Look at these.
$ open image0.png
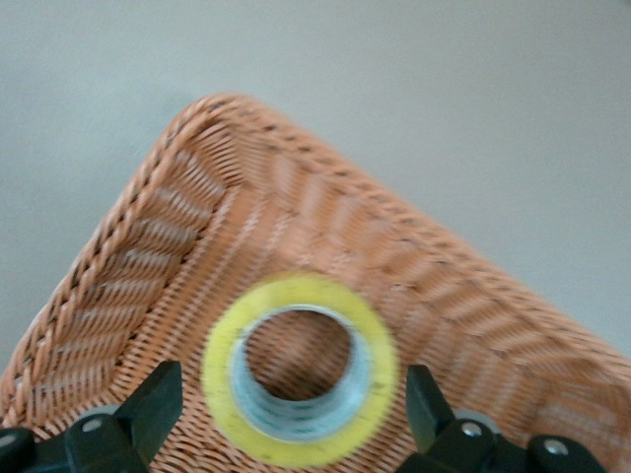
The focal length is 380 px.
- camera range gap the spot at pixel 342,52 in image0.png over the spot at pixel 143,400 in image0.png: 15.0 centimetres
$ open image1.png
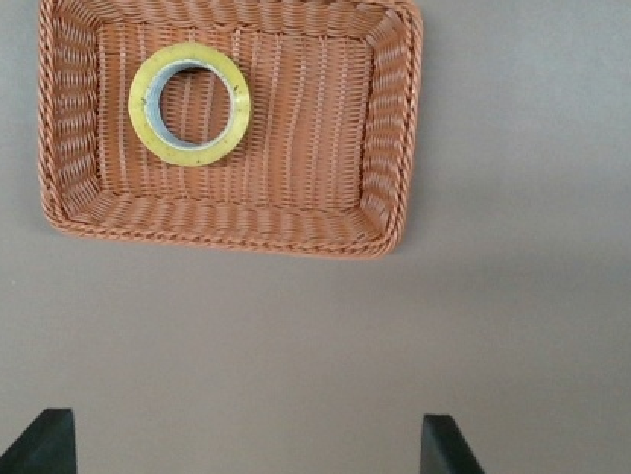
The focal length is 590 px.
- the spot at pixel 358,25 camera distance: 55.8 centimetres
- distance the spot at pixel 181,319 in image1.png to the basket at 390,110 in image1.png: 31.0 centimetres
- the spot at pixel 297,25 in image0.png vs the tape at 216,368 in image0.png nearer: The tape at 216,368 in image0.png
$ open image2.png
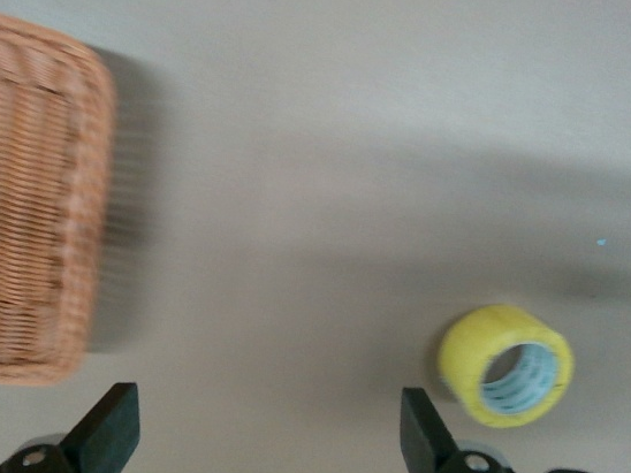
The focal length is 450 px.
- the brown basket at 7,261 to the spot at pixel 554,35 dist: 48.5 centimetres
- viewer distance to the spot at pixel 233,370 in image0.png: 22.5 centimetres
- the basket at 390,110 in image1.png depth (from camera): 56.2 centimetres
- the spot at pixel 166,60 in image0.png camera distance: 27.0 centimetres
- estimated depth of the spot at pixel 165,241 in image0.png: 24.6 centimetres
